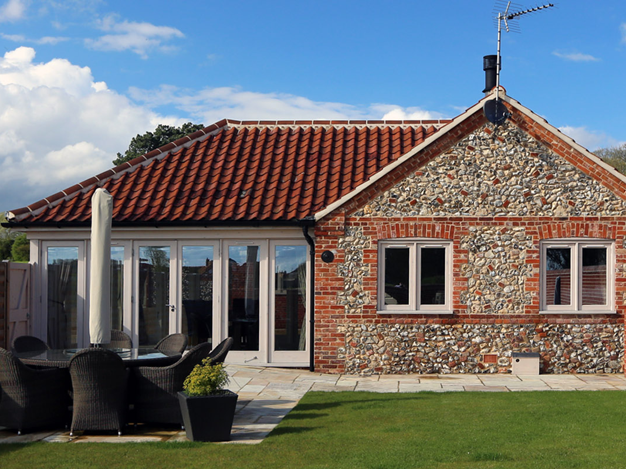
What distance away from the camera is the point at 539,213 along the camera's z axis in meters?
13.1

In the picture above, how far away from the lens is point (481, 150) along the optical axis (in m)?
13.2

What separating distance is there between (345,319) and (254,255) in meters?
2.00

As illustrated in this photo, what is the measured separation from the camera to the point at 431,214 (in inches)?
518

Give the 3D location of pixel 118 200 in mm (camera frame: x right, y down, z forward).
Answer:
(-3636, -641, 14144)

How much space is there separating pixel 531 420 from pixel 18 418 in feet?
18.6

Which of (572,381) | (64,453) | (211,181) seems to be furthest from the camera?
(211,181)

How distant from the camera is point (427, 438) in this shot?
783 centimetres

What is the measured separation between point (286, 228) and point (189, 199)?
203cm

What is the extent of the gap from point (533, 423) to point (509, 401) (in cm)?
160

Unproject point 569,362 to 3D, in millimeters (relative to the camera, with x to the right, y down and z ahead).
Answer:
(4335, 2166, 13173)

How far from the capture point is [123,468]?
21.6ft

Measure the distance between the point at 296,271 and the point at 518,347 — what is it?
3.98 metres

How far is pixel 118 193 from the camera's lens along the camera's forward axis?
1439cm

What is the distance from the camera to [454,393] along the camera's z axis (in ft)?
35.9

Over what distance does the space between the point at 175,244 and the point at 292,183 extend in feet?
8.42

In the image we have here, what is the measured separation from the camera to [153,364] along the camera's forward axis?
877 centimetres

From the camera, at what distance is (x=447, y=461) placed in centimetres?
689

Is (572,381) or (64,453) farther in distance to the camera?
(572,381)

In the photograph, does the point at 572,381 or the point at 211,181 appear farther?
the point at 211,181

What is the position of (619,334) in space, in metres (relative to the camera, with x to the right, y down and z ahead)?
(5.18, 1.69, 13.22)

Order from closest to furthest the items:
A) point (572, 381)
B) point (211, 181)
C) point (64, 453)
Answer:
1. point (64, 453)
2. point (572, 381)
3. point (211, 181)
